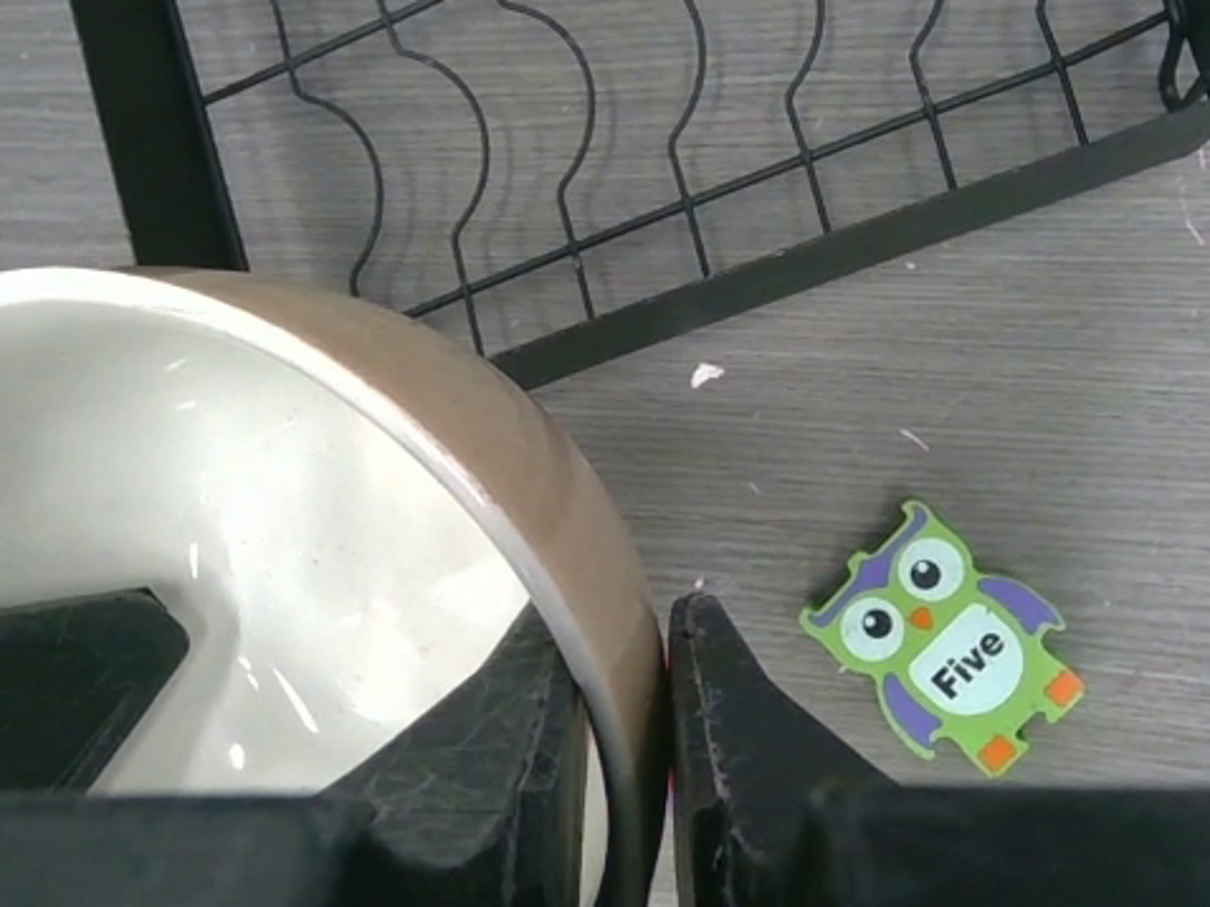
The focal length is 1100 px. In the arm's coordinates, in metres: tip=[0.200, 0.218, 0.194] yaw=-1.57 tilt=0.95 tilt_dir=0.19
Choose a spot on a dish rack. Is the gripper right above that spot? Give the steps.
Dish rack: pixel (580, 193)
Going straight down, the gripper lands at: (794, 576)
Error right in the picture ≈ -0.065 m
Error up in the picture ≈ 0.119 m
Picture right, in the arm's axes = (cos(yaw), sin(yaw)) = (cos(-1.57), sin(-1.57)) = (0.001, -1.000)
Picture up, in the arm's axes = (-sin(yaw), cos(yaw)) = (1.000, 0.001)
Move = error right × picture right + error up × picture up = -0.065 × (0.001, -1.000) + 0.119 × (1.000, 0.001) = (0.119, 0.065) m
Target = tip + move = (0.200, 0.218) + (0.119, 0.065) = (0.319, 0.283) m
Distance to move = √(0.119² + 0.065²) = 0.136 m
Lined up (within 0.02 m)? 0.136 ≥ 0.02, so no
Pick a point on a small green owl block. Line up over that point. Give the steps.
Small green owl block: pixel (930, 624)
Going straight down, the gripper lands at: (794, 576)
Error right in the picture ≈ 0.039 m
Error up in the picture ≈ -0.012 m
Picture right, in the arm's axes = (cos(yaw), sin(yaw)) = (cos(-1.57), sin(-1.57)) = (0.001, -1.000)
Picture up, in the arm's axes = (-sin(yaw), cos(yaw)) = (1.000, 0.001)
Move = error right × picture right + error up × picture up = 0.039 × (0.001, -1.000) + (-0.012) × (1.000, 0.001) = (-0.012, -0.039) m
Target = tip + move = (0.200, 0.218) + (-0.012, -0.039) = (0.188, 0.179) m
Distance to move = √((-0.012)² + (-0.039)²) = 0.041 m
Lined up already (within 0.02 m)? 0.041 ≥ 0.02, so no
